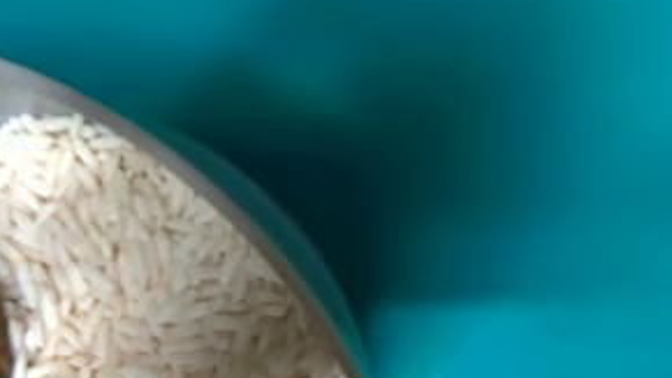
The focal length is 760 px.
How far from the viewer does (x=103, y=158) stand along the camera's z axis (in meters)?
0.113

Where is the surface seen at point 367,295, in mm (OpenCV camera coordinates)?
(5, 18, 125)

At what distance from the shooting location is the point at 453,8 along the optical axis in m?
0.115

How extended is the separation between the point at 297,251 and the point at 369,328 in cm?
2.0

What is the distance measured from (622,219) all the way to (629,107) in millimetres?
18

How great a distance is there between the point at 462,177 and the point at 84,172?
57 millimetres

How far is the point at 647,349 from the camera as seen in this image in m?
0.121

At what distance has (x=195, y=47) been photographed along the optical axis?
0.121 meters

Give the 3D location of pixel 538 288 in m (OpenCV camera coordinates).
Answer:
(0.033, 0.016, 0.121)

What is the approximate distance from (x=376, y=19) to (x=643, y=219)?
0.173 ft

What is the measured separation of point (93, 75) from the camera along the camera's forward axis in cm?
12.4

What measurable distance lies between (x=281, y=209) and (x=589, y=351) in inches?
2.22

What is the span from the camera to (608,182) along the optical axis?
117 millimetres

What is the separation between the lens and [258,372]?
4.33 inches

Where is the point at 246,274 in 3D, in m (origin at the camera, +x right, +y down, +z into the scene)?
(-0.013, 0.012, 0.110)

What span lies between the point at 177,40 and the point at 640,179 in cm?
7.6

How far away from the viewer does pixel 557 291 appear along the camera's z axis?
0.397 feet

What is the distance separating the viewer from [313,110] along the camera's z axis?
12.1 cm
